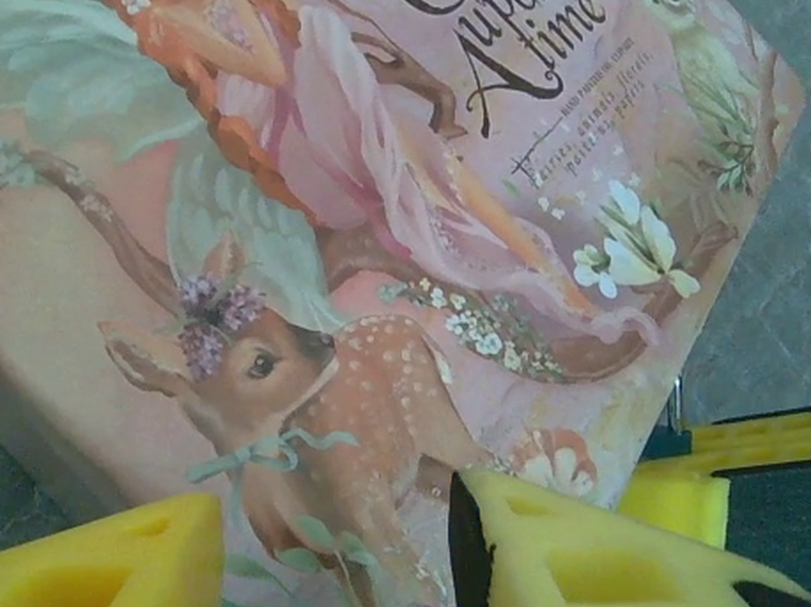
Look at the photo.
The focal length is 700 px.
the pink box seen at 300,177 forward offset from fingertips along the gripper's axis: 63 mm
